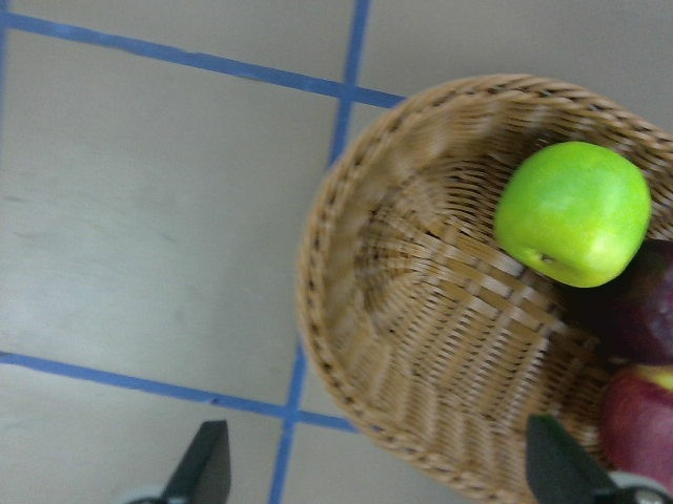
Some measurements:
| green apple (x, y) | 572,214 |
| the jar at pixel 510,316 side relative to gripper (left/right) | No jar in this image. |
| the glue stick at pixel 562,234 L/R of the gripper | Can't see any glue stick. |
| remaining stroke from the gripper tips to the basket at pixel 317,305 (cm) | 12.0 |
